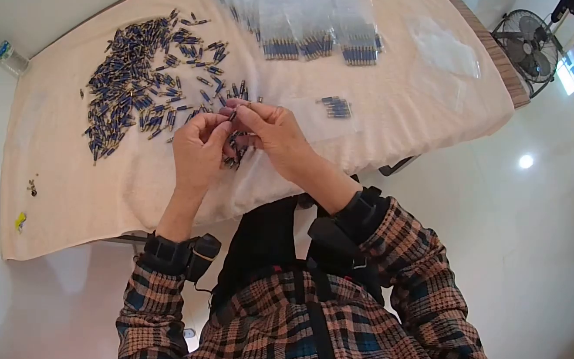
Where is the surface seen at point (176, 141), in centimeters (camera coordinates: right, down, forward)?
(-13.6, -4.8, 31.1)

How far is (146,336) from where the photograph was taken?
0.257 metres

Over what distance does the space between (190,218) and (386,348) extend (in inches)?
10.92

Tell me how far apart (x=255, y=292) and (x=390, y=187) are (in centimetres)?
83.2

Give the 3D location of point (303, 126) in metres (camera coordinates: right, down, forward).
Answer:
(0.028, -0.084, 0.423)

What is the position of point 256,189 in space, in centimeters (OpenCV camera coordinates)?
(-4.6, 1.4, 40.4)

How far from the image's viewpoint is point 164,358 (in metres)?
0.241

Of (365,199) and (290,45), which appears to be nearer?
(365,199)

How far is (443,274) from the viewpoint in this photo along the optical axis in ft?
0.918

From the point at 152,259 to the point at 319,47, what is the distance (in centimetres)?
44.1

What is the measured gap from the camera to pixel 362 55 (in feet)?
1.463

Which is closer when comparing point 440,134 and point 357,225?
point 357,225

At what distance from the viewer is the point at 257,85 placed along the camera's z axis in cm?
44.0

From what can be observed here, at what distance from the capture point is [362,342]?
240mm

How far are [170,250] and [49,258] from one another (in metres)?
0.673

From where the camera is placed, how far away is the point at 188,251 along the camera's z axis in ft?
1.076

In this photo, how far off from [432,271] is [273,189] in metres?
0.261

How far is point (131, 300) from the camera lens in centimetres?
29.4

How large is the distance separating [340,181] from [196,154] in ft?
0.583

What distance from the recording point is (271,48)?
17.85 inches
